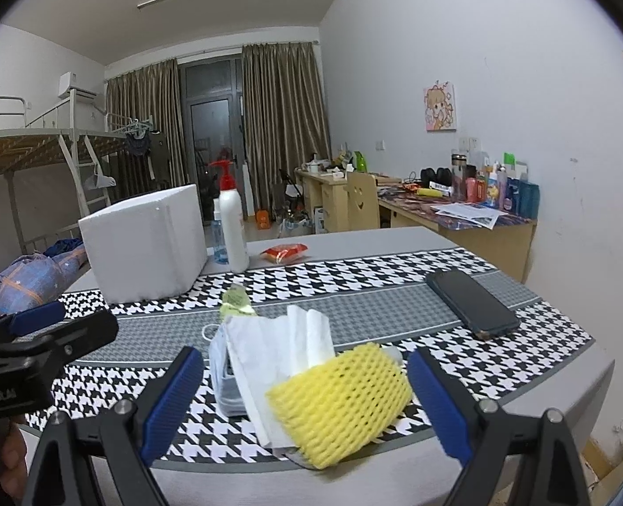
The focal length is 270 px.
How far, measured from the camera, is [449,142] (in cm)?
133.9

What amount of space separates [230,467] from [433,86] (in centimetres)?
186.1

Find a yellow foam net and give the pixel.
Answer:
(342, 400)

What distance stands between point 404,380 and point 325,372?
75 millimetres

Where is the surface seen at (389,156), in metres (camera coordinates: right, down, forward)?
(0.656, -0.818, 2.106)

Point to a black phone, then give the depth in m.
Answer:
(472, 303), 0.309 m

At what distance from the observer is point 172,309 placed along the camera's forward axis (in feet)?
1.185

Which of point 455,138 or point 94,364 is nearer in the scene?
point 94,364

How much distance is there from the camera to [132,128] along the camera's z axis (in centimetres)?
241.3

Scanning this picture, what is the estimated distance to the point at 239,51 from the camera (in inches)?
120.87

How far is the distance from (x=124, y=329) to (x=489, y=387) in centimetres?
45.9

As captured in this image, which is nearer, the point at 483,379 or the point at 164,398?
the point at 164,398

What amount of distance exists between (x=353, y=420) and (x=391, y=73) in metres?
2.313

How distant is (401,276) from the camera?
1.395 ft

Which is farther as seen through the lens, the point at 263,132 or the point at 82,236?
the point at 263,132

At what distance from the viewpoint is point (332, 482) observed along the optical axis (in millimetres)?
134

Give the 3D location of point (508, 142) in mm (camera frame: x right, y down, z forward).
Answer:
(891, -522, 910)

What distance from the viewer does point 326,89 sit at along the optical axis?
11.291ft

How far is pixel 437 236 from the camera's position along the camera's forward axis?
24.15 inches
